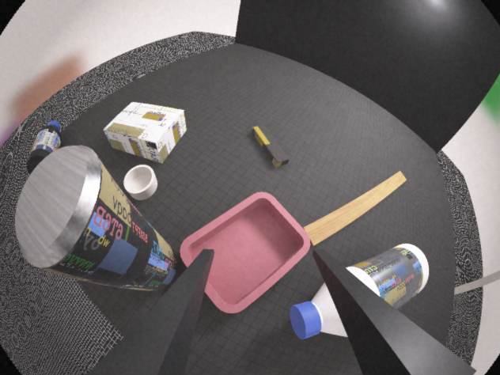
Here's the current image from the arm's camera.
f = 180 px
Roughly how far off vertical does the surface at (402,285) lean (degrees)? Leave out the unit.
86
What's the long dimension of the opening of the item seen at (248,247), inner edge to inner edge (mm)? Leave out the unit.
89
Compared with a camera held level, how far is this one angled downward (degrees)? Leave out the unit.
57
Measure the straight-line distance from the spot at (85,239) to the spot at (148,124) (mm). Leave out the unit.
195
